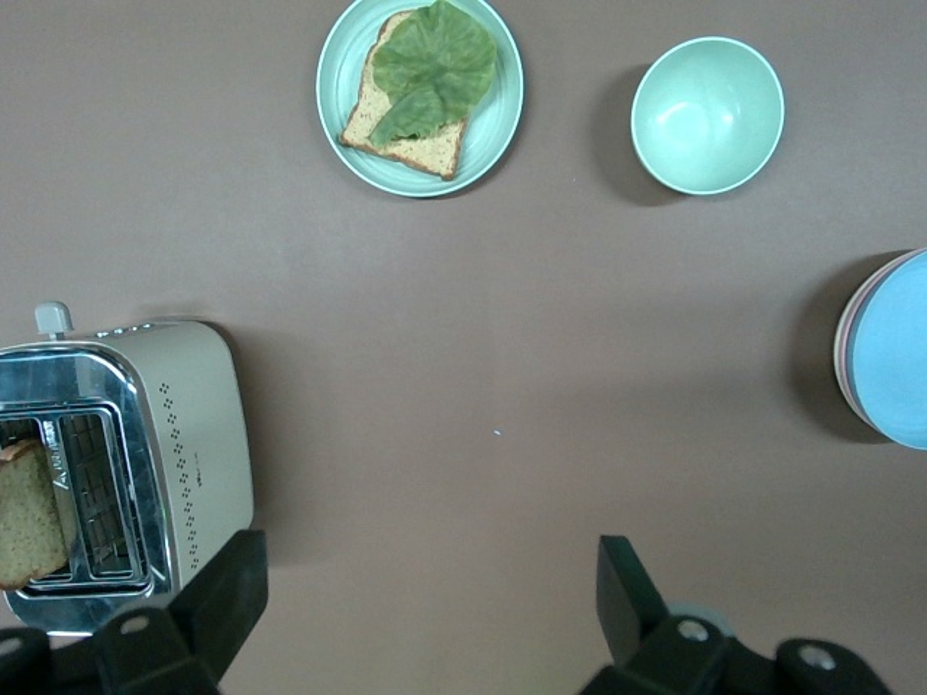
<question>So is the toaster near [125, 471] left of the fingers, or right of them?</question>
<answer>left</answer>
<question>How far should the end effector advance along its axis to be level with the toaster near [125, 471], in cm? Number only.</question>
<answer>27.8</answer>
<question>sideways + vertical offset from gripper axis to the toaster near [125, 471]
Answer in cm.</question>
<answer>26.5 left, 5.7 down</answer>
